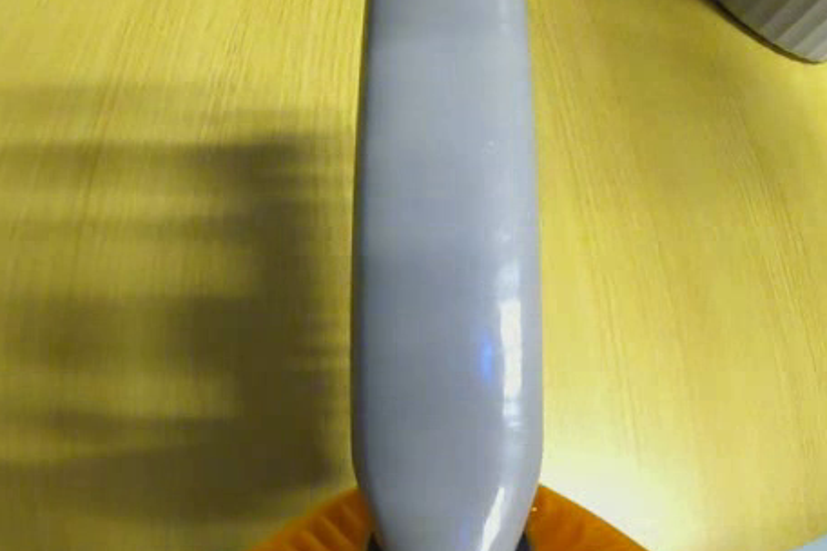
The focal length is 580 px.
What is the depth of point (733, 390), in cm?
17.6
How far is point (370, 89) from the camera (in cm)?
11.0
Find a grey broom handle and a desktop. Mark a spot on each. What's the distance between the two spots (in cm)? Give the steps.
Grey broom handle: at (447, 267), depth ≈ 10.0 cm
Desktop: at (57, 104), depth ≈ 16.0 cm
Offset in the image plane ≈ 14.4 cm
Depth offset = 16.0 − 10.0 = 6.0 cm
Distance = √(offset in the image plane² + depth offset²) = √(14.4² + 6.0²) = 15.6 cm
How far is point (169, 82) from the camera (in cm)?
17.4
